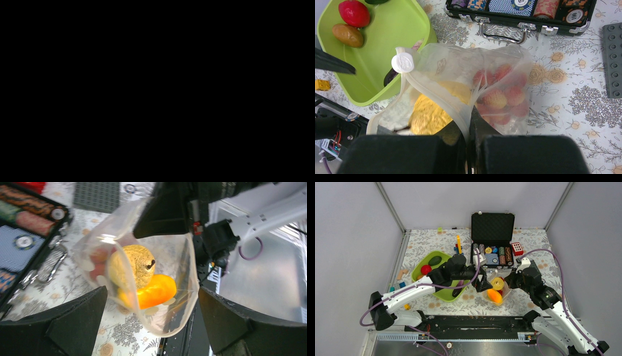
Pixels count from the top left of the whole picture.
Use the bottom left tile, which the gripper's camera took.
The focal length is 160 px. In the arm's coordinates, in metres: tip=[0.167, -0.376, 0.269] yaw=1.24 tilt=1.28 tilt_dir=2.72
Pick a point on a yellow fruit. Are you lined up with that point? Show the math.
Yellow fruit: pixel (135, 267)
Going straight down, the gripper lands at: (124, 317)
Offset right in the image ~ -0.008 m (measured in the arm's xy plane; from this camera angle, the point appears right of the landing spot)
Offset up in the image ~ 0.047 m
Image right, in the arm's axes = (cos(yaw), sin(yaw)) = (cos(1.24), sin(1.24)) = (0.325, 0.946)
Image up, in the arm's axes = (-sin(yaw), cos(yaw)) = (-0.946, 0.325)
Move = offset right * image right + offset up * image up = -0.008 * (0.325, 0.946) + 0.047 * (-0.946, 0.325) = (-0.047, 0.008) m
New position = tip + move = (0.167, -0.376) + (-0.047, 0.008) = (0.120, -0.368) m
Distance to move = sqrt((-0.047)**2 + 0.008**2) = 0.048 m
Lined up (within 0.02 m)? 0.048 >= 0.02, so no
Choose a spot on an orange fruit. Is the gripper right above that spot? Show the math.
Orange fruit: pixel (155, 290)
Going straight down, the gripper lands at: (124, 317)
Offset right in the image ~ 0.035 m
Offset up in the image ~ 0.029 m
Image right, in the arm's axes = (cos(yaw), sin(yaw)) = (cos(1.24), sin(1.24)) = (0.325, 0.946)
Image up, in the arm's axes = (-sin(yaw), cos(yaw)) = (-0.946, 0.325)
Move = offset right * image right + offset up * image up = 0.035 * (0.325, 0.946) + 0.029 * (-0.946, 0.325) = (-0.016, 0.043) m
New position = tip + move = (0.167, -0.376) + (-0.016, 0.043) = (0.151, -0.333) m
Distance to move = sqrt((-0.016)**2 + 0.043**2) = 0.046 m
Lined up (within 0.02 m)? 0.046 >= 0.02, so no
